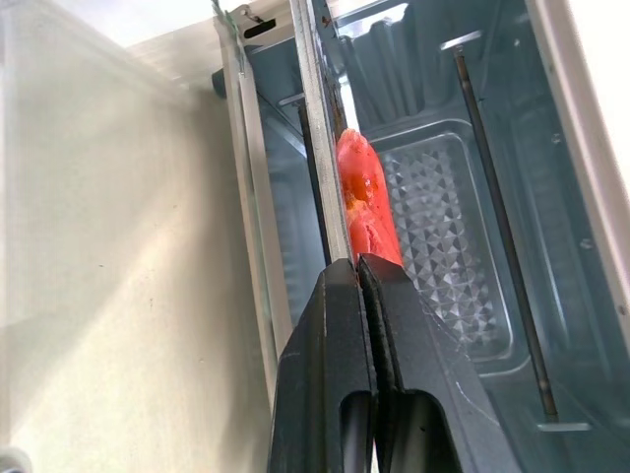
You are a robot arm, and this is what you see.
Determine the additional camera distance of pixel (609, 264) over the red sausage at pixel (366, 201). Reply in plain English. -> The extra depth of pixel (609, 264) over the red sausage at pixel (366, 201) is 3.3 cm.
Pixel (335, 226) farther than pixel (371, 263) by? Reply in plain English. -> Compared with pixel (371, 263), pixel (335, 226) is farther from the lens by 2.3 cm.
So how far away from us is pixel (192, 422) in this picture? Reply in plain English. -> The distance between the lens and pixel (192, 422) is 20.0 cm.
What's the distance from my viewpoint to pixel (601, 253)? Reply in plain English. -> From where the picture was taken, pixel (601, 253) is about 15.2 cm away.
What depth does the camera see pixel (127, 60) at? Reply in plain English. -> Pixel (127, 60) lies at roughly 23.7 cm from the camera.
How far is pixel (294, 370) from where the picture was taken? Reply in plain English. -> The depth of pixel (294, 370) is 6.4 cm.
